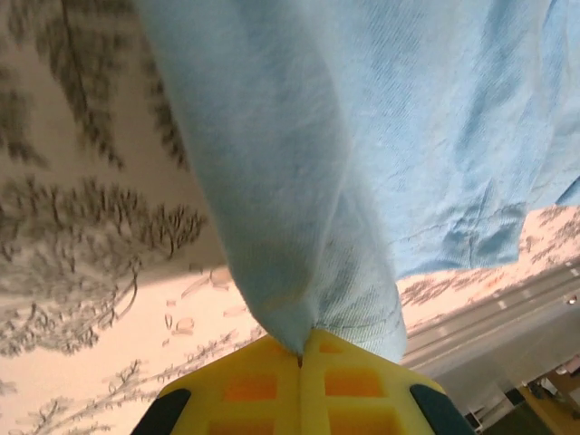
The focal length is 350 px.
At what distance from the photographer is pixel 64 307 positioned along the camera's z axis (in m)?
0.09

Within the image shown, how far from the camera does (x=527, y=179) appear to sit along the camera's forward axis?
5.17 inches

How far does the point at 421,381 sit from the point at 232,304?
69mm

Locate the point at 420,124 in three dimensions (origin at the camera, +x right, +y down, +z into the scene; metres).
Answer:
(0.033, -0.024, 0.092)

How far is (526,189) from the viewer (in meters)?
0.14

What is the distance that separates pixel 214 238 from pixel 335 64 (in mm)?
52

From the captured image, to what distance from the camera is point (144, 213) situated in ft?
0.26

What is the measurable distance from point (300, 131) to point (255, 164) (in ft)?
0.04

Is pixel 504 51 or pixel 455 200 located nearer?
pixel 504 51

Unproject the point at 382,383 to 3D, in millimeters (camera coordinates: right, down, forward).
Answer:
(17, 31, 66)

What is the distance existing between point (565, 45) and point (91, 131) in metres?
0.12

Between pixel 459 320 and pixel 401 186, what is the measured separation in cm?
17.4

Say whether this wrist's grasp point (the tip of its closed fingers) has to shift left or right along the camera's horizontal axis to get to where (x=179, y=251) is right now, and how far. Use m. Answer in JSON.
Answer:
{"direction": "left", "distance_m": 0.031}

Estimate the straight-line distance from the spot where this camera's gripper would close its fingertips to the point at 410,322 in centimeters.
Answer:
12.7

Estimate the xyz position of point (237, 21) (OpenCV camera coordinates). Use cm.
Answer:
(-0.9, -3.2, 5.7)

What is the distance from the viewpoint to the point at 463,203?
12.4 centimetres

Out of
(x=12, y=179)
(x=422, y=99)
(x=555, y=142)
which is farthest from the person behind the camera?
(x=555, y=142)

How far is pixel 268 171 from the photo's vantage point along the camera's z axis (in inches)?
2.82

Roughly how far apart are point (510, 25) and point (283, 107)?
6.3 cm

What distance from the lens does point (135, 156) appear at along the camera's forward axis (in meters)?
0.07

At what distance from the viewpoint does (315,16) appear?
6.3 cm

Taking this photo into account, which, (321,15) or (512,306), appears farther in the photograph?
(512,306)

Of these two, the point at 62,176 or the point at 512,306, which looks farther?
the point at 512,306

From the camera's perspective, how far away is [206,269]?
0.330 feet

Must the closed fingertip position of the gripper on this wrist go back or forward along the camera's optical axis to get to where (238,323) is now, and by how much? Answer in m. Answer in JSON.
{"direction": "forward", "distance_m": 0.034}

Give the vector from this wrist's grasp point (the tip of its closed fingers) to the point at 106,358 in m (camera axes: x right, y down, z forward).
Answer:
(-0.060, 0.009, 0.015)

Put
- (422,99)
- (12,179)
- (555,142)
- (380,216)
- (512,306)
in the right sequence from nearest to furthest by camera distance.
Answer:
(12,179), (422,99), (380,216), (555,142), (512,306)
